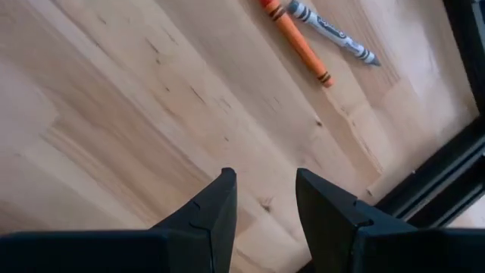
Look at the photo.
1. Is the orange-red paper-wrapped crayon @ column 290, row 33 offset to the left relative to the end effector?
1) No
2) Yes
1
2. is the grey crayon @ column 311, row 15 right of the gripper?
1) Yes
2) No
1
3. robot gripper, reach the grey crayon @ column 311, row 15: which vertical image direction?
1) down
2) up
2
